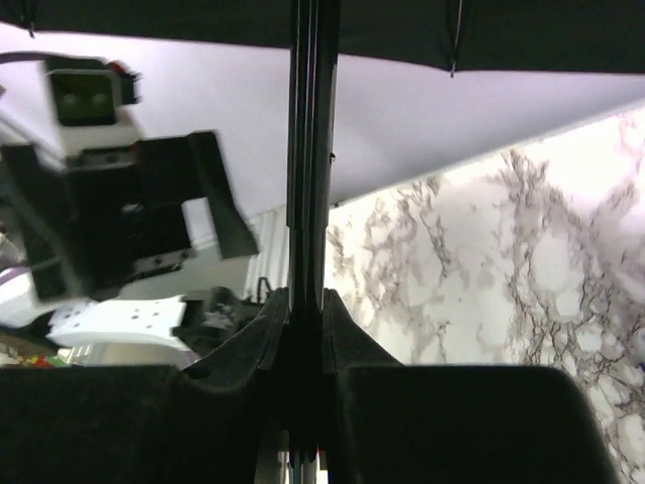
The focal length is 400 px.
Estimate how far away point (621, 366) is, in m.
0.38
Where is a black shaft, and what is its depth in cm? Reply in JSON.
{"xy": [314, 17], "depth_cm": 8.5}
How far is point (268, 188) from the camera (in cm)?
74.2
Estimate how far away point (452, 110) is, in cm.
57.8
